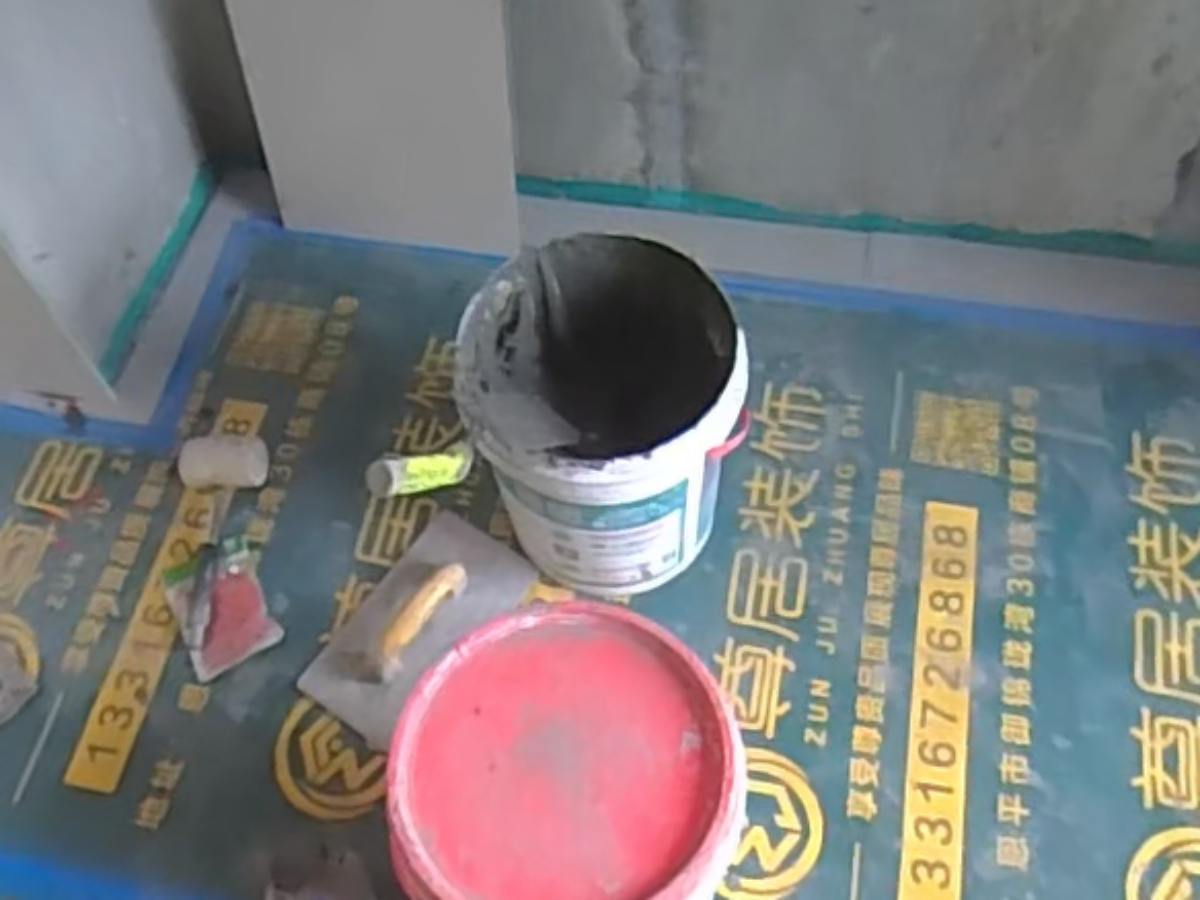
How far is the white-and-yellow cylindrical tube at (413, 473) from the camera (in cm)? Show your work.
Opposite edges: (366, 481), (473, 460)
True size ≈ 10.6 cm
Size in the image = √((473 - 366)² + (481 - 460)²) = 109 px
Focal length ≈ 1180 px
Distance from the camera = focal length × true size / size in the image = 1180 × 10.6 / 109 = 114.8 cm
